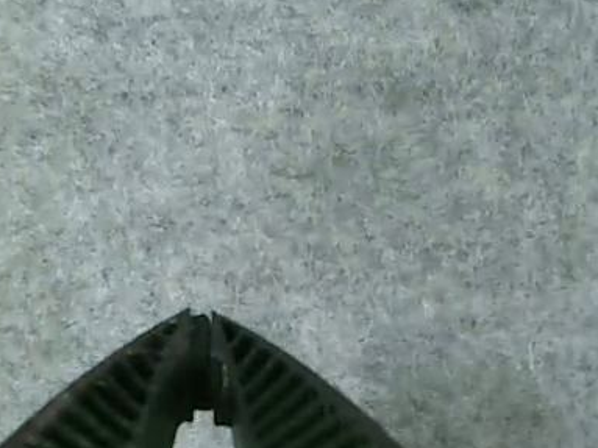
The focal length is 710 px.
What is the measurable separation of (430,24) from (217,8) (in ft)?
0.18

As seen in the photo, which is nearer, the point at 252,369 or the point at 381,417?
the point at 252,369

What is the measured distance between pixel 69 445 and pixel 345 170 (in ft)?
0.37

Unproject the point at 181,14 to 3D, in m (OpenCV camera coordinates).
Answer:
(-0.030, -0.054, 0.184)

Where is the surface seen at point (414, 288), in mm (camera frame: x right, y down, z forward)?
(30, 17, 187)

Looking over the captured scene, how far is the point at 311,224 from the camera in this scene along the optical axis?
185mm

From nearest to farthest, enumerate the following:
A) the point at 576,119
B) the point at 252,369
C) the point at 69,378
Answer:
the point at 252,369 < the point at 69,378 < the point at 576,119

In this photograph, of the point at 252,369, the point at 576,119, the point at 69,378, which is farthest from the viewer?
the point at 576,119

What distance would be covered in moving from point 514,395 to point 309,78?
0.320 feet

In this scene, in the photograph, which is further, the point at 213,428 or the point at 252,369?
the point at 213,428

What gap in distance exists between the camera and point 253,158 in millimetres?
184

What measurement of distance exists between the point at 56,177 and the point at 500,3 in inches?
4.87

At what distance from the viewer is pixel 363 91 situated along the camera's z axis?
0.19m

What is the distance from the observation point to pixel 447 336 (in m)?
0.19

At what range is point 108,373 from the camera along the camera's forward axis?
0.363 feet

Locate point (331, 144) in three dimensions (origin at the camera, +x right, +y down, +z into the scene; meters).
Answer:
(0.008, -0.021, 0.187)

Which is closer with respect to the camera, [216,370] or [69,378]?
[216,370]

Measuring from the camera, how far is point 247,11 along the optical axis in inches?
7.34

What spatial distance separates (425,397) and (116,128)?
0.11 meters

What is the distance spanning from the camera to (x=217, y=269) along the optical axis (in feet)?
0.59

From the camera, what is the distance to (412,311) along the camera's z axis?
7.35 inches

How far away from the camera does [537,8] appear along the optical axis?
19.6 centimetres

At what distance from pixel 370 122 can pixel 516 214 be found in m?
0.04
